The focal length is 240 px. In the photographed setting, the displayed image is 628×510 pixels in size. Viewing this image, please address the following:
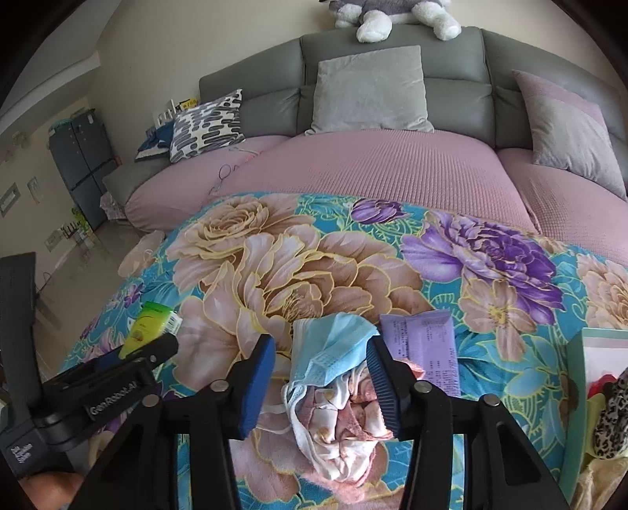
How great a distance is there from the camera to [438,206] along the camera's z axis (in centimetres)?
31.1

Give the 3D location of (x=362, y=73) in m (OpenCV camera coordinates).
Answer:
(0.145, -0.670, 0.572)

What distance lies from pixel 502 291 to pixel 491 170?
0.354 m

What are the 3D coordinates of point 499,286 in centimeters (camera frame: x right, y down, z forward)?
(18.3, 1.0, 19.3)

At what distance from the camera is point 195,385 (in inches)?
7.37

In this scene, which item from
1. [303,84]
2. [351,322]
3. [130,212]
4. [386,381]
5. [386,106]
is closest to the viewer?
[386,381]

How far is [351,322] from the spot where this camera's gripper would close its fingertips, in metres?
0.045

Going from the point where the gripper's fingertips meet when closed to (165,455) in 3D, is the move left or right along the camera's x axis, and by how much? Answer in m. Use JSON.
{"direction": "left", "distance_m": 0.046}

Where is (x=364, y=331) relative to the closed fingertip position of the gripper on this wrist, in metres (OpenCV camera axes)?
(0.030, 0.000, 0.027)

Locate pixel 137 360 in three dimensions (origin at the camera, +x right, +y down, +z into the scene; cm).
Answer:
(-10.1, 4.7, 10.2)

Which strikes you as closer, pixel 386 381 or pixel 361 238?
pixel 386 381

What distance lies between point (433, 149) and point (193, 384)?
0.601m

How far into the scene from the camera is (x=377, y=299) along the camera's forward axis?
21.7cm

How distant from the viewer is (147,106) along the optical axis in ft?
4.872

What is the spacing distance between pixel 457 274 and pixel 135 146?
331.9 centimetres

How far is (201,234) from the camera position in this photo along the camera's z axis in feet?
1.159

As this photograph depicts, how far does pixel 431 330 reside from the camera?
0.554 feet

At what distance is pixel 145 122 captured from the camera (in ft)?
5.423

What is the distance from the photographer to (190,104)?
125.8cm

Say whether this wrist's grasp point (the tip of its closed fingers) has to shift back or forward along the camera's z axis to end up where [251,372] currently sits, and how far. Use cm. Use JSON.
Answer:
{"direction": "back", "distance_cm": 4.3}

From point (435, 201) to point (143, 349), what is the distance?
391mm

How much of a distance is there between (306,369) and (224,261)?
210mm

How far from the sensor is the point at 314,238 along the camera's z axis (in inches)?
11.44

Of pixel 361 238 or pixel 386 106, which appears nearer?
pixel 361 238

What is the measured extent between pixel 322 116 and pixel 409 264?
0.660 metres

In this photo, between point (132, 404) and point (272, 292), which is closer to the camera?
point (132, 404)

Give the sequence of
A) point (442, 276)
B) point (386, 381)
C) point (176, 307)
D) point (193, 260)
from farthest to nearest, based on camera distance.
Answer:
point (193, 260) > point (176, 307) > point (442, 276) > point (386, 381)
